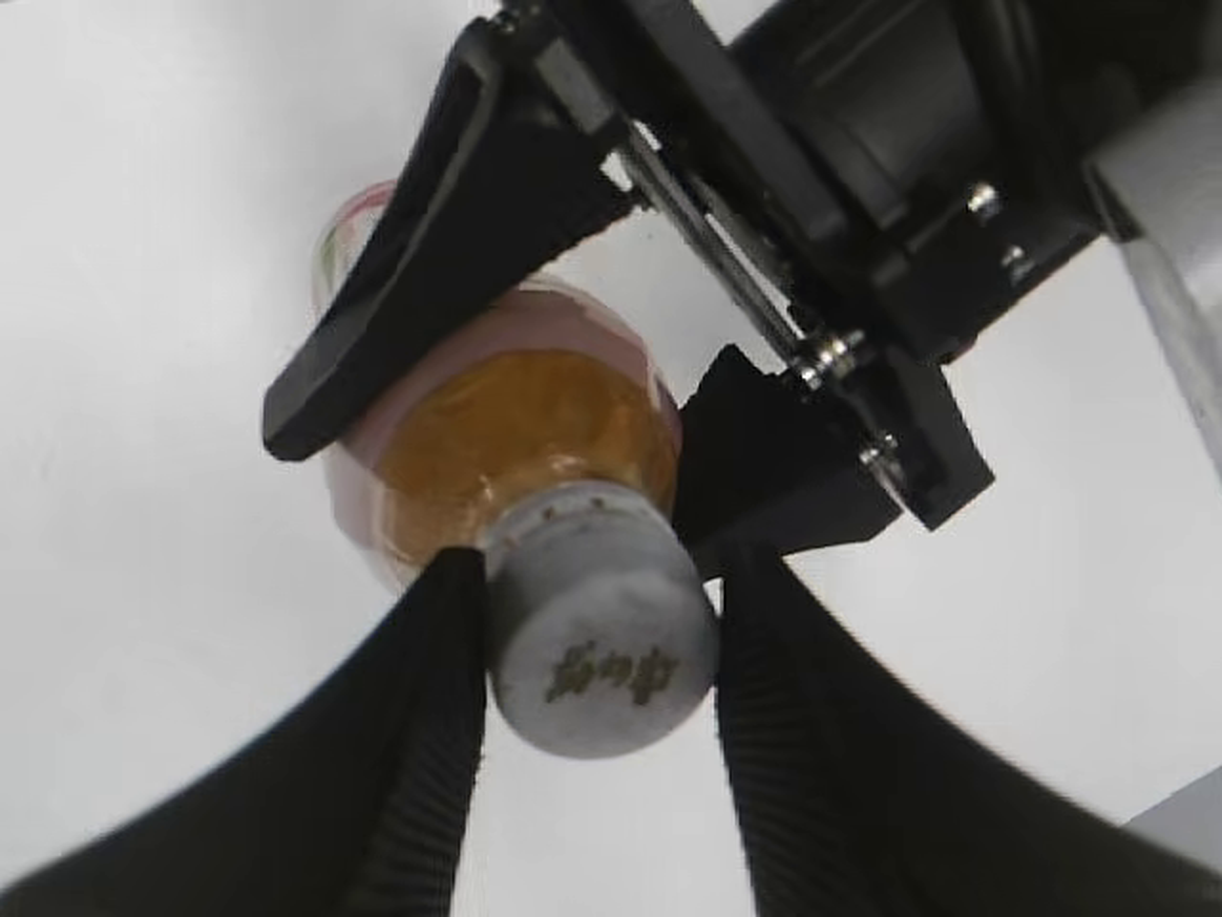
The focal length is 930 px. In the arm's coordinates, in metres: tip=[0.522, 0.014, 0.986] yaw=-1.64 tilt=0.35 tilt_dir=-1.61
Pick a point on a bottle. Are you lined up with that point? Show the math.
Bottle: pixel (524, 444)
Where the gripper would land: (606, 620)
Error right in the picture ≈ -0.002 m
Error up in the picture ≈ 0.012 m
Picture right, in the arm's axes = (cos(yaw), sin(yaw)) = (cos(-1.64), sin(-1.64)) = (-0.069, -0.998)
Picture up, in the arm's axes = (-sin(yaw), cos(yaw)) = (0.998, -0.069)
Move = error right * picture right + error up * picture up = -0.002 * (-0.069, -0.998) + 0.012 * (0.998, -0.069) = (0.012, 0.001) m
Goal = tip + move = (0.522, 0.014) + (0.012, 0.001) = (0.534, 0.015) m
Length of the move = sqrt(0.012^2 + 0.001^2) = 0.012 m
Lined up (within 0.02 m)? 0.012 < 0.02, so yes
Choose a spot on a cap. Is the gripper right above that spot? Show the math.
Cap: pixel (600, 619)
Where the gripper would land: (606, 620)
Error right in the picture ≈ -0.005 m
Error up in the picture ≈ 0.009 m
Picture right, in the arm's axes = (cos(yaw), sin(yaw)) = (cos(-1.64), sin(-1.64)) = (-0.069, -0.998)
Picture up, in the arm's axes = (-sin(yaw), cos(yaw)) = (0.998, -0.069)
Move = error right * picture right + error up * picture up = -0.005 * (-0.069, -0.998) + 0.009 * (0.998, -0.069) = (0.009, 0.004) m
Goal = tip + move = (0.522, 0.014) + (0.009, 0.004) = (0.531, 0.018) m
Length of the move = sqrt(0.009^2 + 0.004^2) = 0.010 m
Lined up (within 0.02 m)? 0.010 < 0.02, so yes
